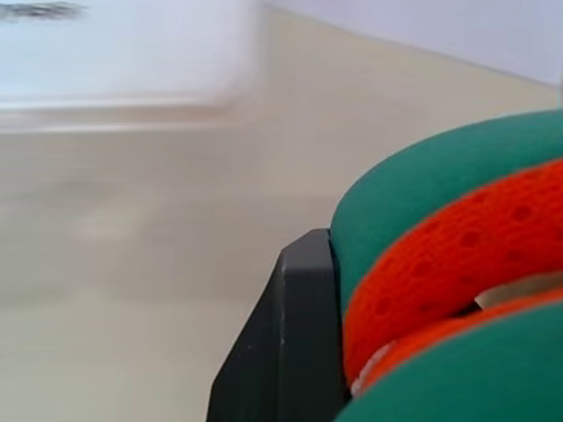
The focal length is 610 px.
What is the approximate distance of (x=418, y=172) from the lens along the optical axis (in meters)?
0.076

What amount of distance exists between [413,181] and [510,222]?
0.051 ft

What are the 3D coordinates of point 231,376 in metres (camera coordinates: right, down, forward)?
(-0.006, 0.019, 0.071)

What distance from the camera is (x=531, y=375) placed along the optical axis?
0.171 feet

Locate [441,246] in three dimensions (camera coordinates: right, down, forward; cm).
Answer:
(1.7, 0.4, 6.4)

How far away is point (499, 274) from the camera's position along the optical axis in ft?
0.208

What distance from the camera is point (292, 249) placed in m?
0.085

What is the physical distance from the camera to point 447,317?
0.064 m

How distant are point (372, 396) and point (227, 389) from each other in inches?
0.74

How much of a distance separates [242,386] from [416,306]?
0.071ft

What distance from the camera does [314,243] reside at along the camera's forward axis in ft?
0.283

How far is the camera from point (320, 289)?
73mm

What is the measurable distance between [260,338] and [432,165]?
30 millimetres

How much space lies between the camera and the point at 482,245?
2.49 inches

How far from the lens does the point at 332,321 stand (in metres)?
0.069

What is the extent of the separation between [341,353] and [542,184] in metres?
0.028

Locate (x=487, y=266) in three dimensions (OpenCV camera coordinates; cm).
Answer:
(2.2, 0.6, 6.3)
